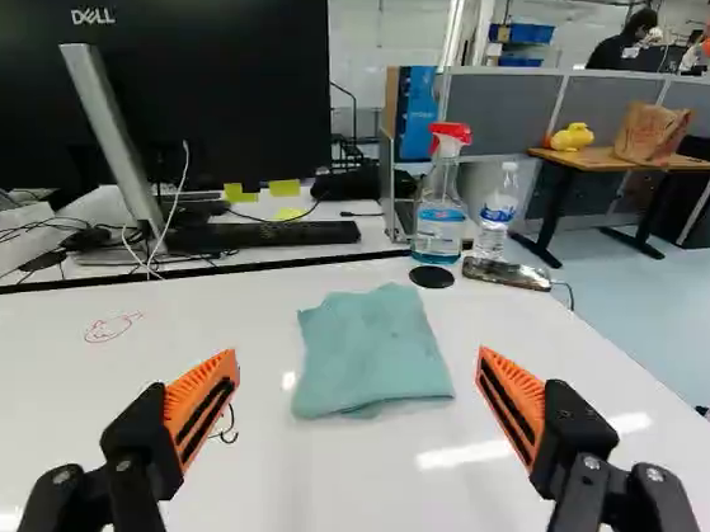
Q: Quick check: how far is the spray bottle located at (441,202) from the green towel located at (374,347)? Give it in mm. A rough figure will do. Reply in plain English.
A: Around 341 mm.
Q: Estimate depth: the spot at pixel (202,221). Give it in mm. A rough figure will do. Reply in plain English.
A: The camera is 821 mm from the spot at pixel (202,221).
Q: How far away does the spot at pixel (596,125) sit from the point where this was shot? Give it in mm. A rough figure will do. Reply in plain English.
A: Depth: 2166 mm.
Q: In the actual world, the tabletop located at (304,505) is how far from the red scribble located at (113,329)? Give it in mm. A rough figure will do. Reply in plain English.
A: It's about 421 mm.
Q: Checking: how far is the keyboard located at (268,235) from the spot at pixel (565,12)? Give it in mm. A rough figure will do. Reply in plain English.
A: About 7700 mm.
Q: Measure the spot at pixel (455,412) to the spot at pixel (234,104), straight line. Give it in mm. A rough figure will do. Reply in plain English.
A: I'd say 686 mm.
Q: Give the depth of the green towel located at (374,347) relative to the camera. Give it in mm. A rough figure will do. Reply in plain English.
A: The depth is 399 mm.
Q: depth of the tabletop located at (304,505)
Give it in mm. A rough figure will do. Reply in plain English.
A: Its depth is about 256 mm.
